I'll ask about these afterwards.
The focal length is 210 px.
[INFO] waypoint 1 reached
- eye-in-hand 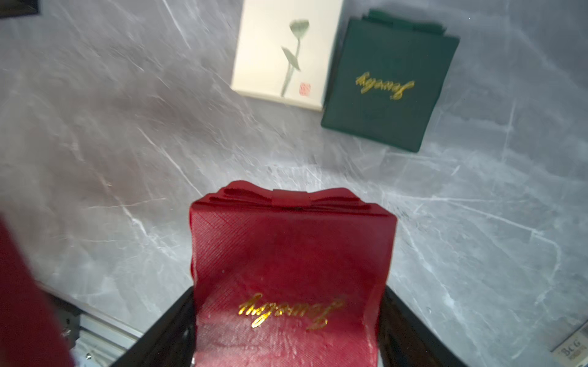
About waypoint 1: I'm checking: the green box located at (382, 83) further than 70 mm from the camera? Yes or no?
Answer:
Yes
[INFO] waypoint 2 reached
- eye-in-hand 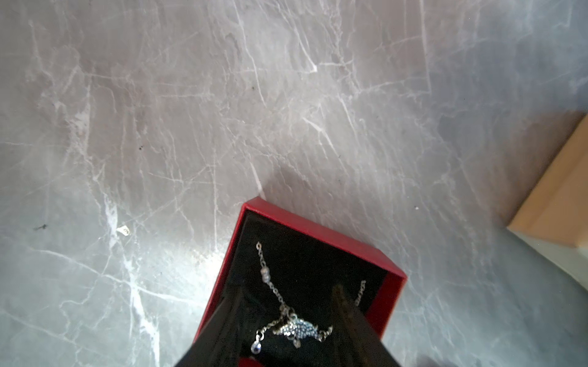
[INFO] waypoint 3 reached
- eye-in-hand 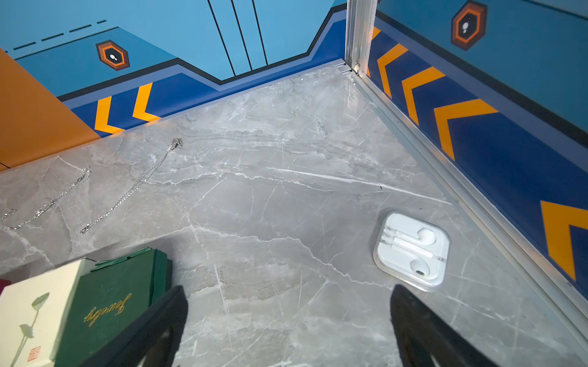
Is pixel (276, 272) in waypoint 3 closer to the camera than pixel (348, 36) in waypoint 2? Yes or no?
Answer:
No
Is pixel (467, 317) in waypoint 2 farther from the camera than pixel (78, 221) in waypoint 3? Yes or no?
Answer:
No
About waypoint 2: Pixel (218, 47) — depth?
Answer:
127 mm
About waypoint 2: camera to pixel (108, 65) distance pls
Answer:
129 mm
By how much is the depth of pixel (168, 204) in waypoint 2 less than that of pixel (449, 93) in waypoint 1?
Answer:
62 mm
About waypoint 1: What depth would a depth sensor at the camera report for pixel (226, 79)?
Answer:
234 mm
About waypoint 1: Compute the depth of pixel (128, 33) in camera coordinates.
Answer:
250 mm
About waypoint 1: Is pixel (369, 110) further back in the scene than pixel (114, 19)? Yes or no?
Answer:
No
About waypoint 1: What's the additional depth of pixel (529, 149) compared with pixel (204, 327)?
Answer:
106 mm
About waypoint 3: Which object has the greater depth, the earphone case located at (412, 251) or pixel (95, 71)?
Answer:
Pixel (95, 71)
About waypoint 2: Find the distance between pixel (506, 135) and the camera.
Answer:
122 mm
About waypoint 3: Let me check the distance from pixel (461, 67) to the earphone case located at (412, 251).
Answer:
223 mm
